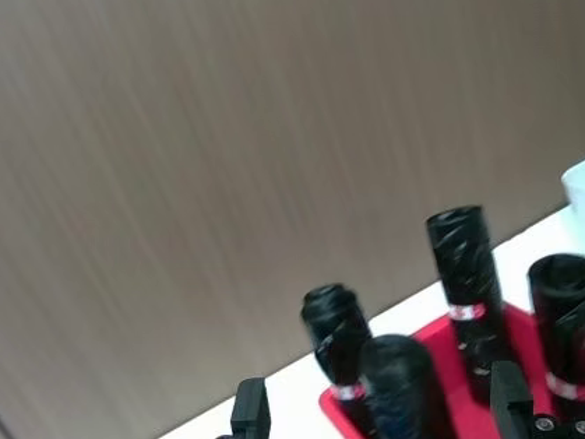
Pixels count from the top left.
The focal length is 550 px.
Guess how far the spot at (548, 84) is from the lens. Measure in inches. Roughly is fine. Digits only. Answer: 25
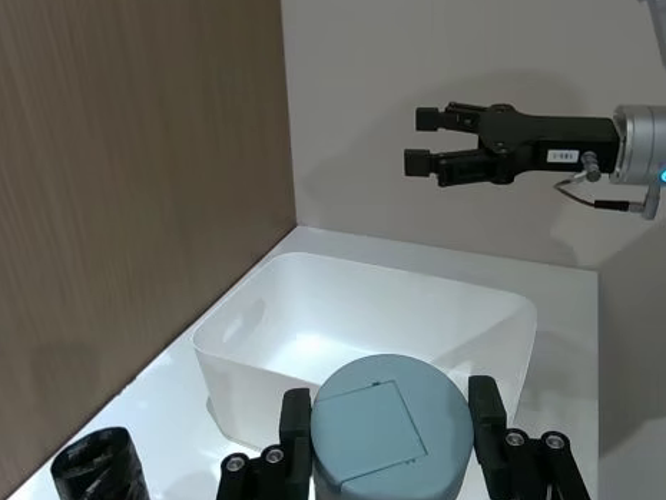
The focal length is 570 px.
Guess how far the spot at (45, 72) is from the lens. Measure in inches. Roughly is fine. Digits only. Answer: 19
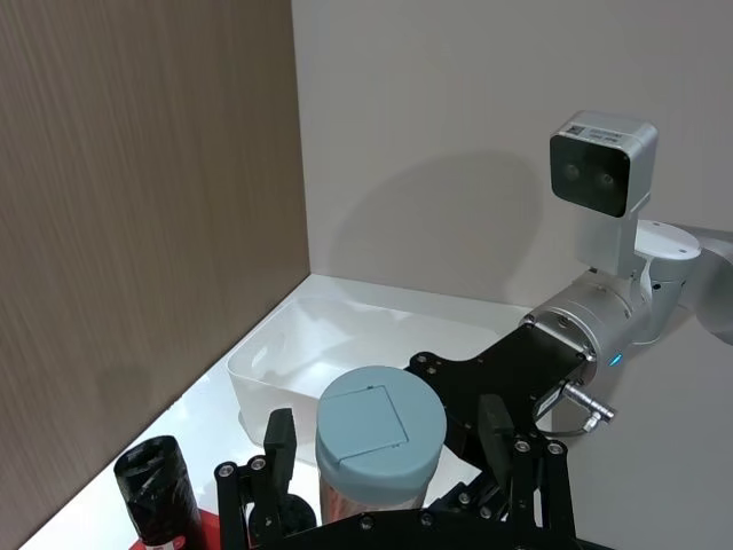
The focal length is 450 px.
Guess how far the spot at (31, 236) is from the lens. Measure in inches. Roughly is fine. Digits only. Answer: 16
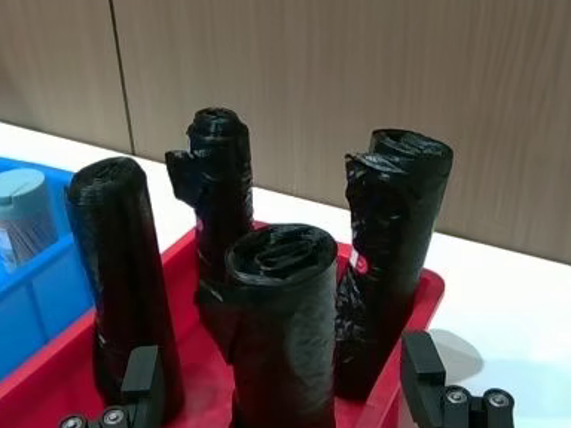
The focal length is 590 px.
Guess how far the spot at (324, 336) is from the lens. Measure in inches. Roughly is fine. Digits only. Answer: 10
